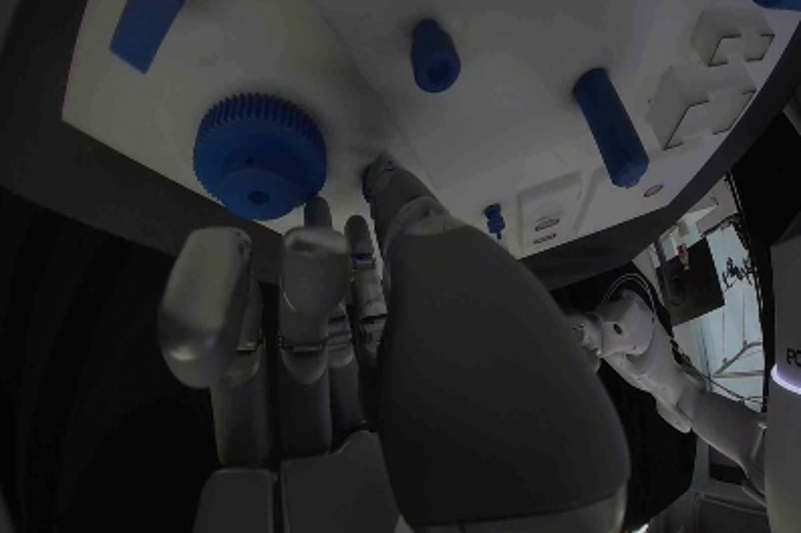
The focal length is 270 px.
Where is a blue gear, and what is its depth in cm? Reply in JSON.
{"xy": [256, 149], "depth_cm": 9.2}
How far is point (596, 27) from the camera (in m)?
0.07
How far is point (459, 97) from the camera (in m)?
0.09
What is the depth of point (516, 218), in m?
0.23
